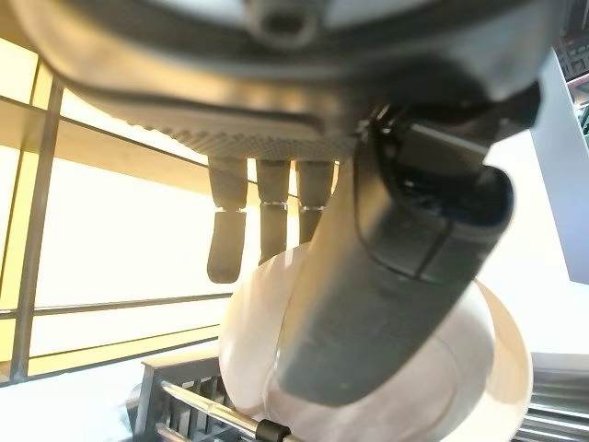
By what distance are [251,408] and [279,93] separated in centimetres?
12.9

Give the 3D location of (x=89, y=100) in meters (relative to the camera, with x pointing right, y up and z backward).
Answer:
(-0.043, 0.026, -0.055)

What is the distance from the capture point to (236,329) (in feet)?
0.378

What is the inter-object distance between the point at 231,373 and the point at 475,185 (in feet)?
0.381

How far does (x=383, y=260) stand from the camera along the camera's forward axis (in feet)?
0.193

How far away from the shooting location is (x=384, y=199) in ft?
0.182

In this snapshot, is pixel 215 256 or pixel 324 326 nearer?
pixel 324 326

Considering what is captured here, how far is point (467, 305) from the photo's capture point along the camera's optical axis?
4.25 inches

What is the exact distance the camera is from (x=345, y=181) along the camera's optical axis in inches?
2.64

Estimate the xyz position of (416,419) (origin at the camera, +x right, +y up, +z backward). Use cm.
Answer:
(4.6, -7.9, -11.9)

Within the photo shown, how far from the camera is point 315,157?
0.081 m

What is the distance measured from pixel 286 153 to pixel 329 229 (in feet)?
0.086

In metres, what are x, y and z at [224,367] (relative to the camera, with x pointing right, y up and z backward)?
(-0.037, -0.059, -0.123)

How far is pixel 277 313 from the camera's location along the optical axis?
0.105 metres

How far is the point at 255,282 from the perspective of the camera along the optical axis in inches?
4.49

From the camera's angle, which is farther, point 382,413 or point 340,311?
point 382,413

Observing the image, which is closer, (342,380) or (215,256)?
(342,380)

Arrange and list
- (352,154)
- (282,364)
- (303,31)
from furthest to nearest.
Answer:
(282,364), (352,154), (303,31)

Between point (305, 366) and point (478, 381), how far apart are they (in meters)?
0.080

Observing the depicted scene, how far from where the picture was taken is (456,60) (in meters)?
0.049

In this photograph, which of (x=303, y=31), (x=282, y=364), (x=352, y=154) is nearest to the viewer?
(x=303, y=31)

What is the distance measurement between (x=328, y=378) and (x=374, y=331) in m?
0.032

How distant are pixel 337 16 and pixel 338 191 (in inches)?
1.44
